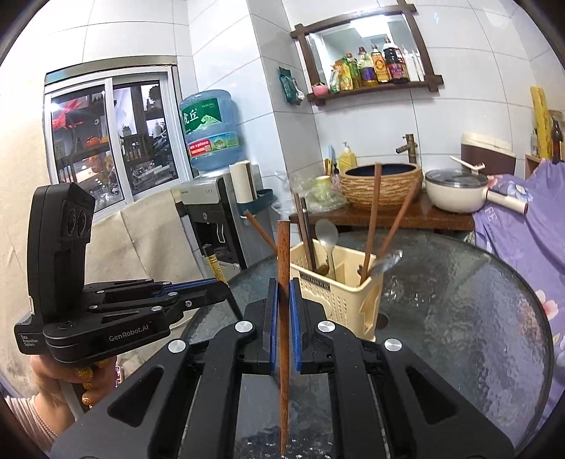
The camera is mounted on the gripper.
From where the picture was taken, point 163,311 is about 4 in away.
The straight-line distance between point 381,191 and point 355,147 is 20 in.
Relative to the camera, point 381,191 sits at a depth of 29 in.
The distance between the lens and point 355,147 is 44 in.
Point 254,269 sits 24 in from the camera.
The camera sees point 461,243 at a depth of 18 in.
Straight-line distance, point 318,75 to point 163,311: 53 in.
Point 396,277 and point 254,269 sit about 15 in from each other.
